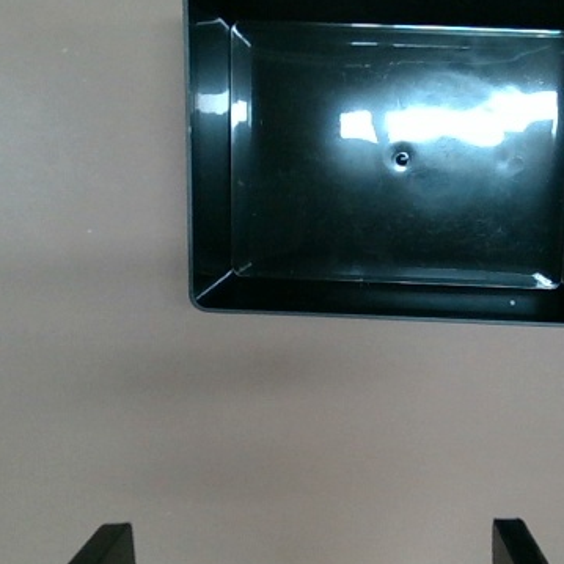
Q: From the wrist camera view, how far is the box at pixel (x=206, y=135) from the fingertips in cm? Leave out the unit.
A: 39.9
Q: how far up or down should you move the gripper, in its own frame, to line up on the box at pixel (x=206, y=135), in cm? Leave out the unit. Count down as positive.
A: -16.2
